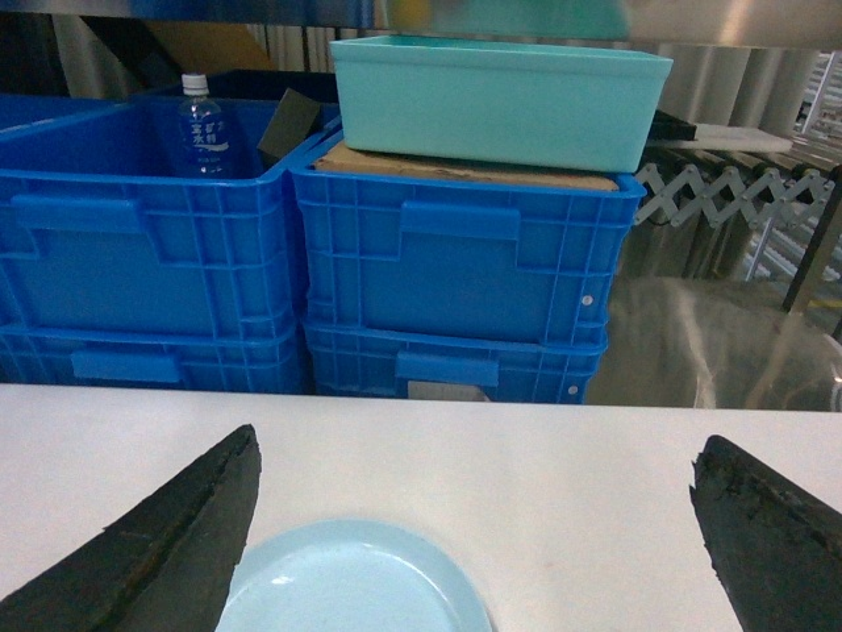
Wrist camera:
Is the separation between the blue crate at 466,260 and the tool tip below 0.2m? (yes/no)

no

